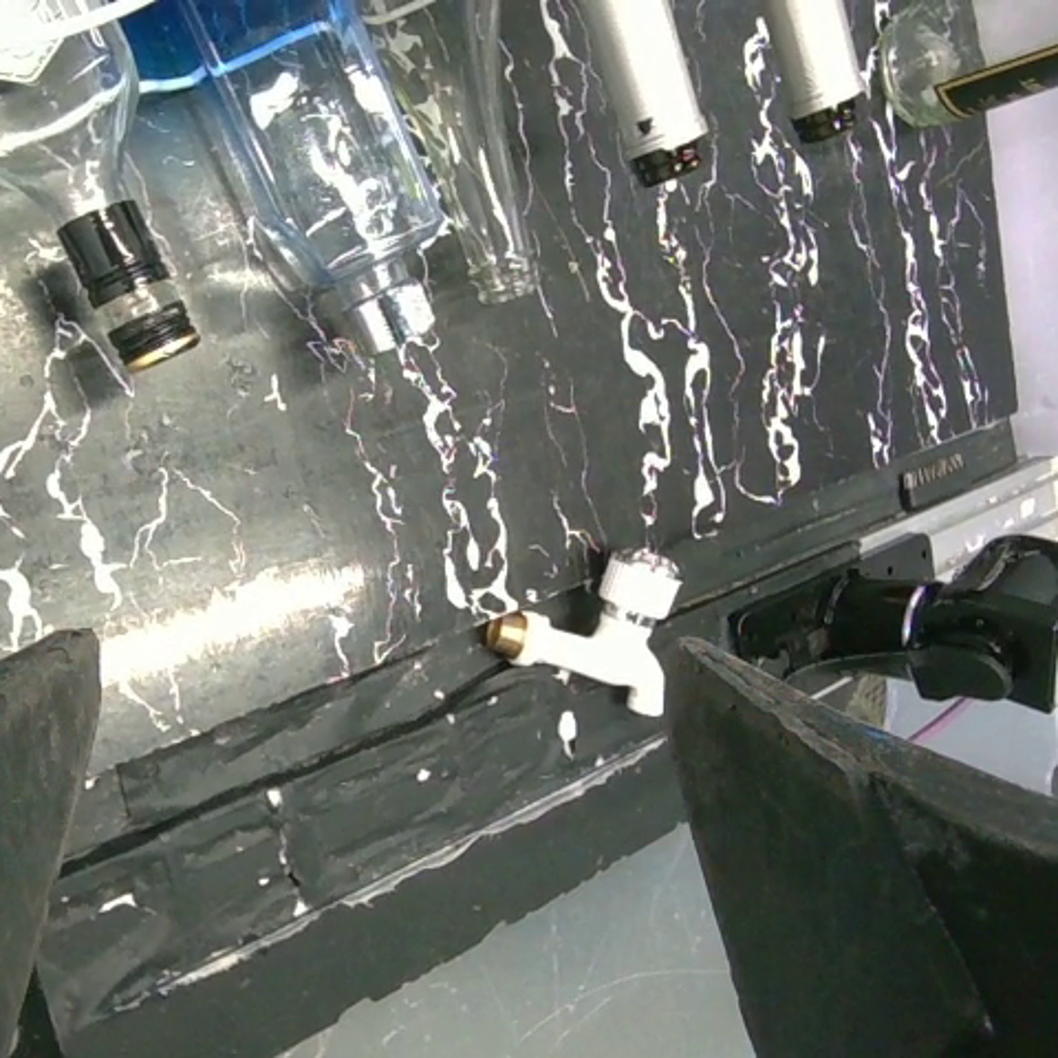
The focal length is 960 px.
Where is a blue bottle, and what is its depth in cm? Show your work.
Location: (342, 192)
Edge pixels: (249, 191), (403, 125)
Size in the image = √((403 − 249)² + (191 − 125)²) = 168 px
Actual size ≈ 6.2 cm
Depth = focal length × actual size ÷ size in the image = 960 × 6.2 ÷ 168 = 35.4 cm
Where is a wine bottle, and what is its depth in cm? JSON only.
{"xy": [933, 82], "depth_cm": 61.1}
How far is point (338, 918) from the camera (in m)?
0.439
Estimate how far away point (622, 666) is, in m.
0.505
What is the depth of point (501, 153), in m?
0.427
